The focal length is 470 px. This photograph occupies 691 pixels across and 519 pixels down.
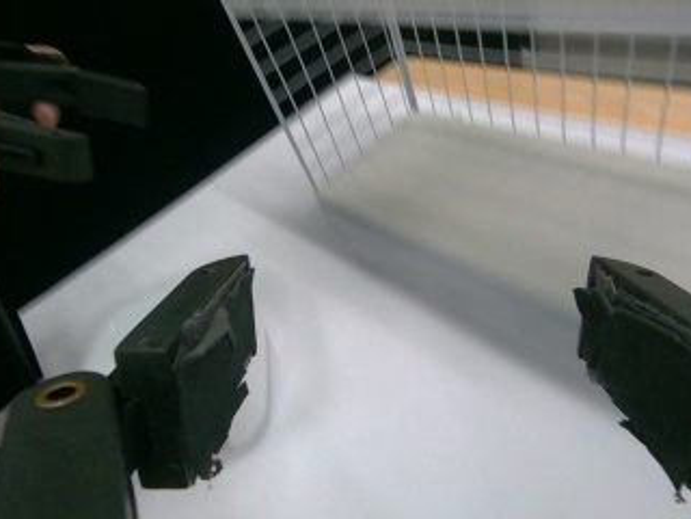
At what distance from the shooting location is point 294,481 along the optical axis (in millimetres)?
288

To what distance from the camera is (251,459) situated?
12.10 inches

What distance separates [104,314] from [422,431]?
0.336 metres

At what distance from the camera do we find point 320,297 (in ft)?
1.264

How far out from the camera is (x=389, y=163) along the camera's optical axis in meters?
0.457

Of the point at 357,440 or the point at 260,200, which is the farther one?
the point at 260,200

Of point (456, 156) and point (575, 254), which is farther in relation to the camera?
point (456, 156)

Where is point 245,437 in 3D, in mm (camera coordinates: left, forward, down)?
(67, 320, 120)

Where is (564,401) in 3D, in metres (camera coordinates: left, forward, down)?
(-0.126, 0.261, 0.081)

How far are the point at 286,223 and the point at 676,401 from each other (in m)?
0.421

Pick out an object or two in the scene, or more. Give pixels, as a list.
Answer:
- container (258, 379)

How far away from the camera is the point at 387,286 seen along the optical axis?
368mm

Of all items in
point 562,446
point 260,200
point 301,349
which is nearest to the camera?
point 562,446

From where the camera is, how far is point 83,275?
525 millimetres

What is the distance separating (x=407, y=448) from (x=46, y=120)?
0.287 metres

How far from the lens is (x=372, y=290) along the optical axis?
37.0cm

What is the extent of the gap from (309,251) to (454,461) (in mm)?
227

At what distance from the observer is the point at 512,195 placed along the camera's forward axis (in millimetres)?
367
